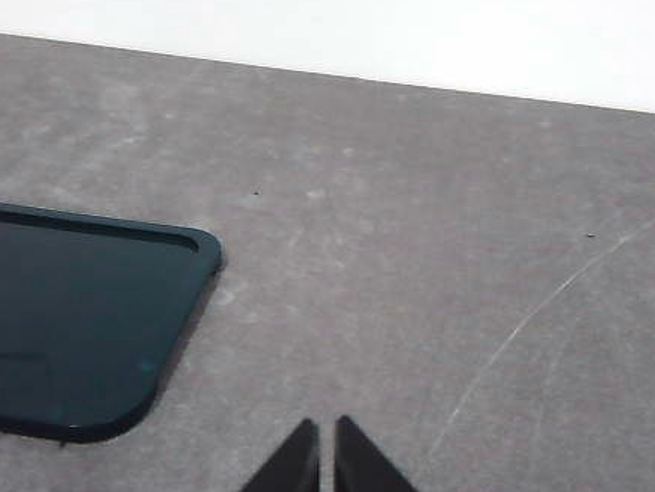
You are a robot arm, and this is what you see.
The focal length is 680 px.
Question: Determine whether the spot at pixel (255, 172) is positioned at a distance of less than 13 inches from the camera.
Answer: no

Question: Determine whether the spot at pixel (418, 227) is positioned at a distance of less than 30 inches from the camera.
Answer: yes

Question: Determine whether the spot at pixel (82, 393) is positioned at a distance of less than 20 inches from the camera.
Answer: yes

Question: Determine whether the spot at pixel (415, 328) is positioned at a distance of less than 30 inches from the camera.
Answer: yes

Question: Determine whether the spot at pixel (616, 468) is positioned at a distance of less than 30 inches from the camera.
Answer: yes

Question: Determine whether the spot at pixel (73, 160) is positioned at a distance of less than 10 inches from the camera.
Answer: no

